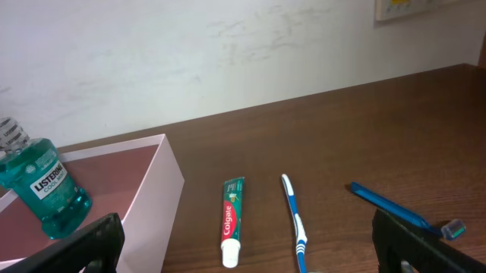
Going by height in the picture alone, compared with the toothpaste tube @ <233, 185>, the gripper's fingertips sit lower.
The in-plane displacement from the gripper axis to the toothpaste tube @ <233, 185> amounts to 1.2 cm left and 14.4 cm down.
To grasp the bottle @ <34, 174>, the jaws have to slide left.
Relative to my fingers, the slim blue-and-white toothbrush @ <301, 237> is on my right.
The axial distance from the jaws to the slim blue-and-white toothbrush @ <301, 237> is 12.1 cm.
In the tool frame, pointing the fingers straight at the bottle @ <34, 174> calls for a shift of 26.3 cm left and 10.2 cm down.
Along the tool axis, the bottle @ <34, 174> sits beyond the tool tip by 18.7 cm.
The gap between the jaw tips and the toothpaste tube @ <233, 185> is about 26.7 cm.
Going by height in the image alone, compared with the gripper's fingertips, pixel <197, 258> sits lower.
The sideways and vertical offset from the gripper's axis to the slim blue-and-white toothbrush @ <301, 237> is 6.3 cm right and 13.6 cm down.
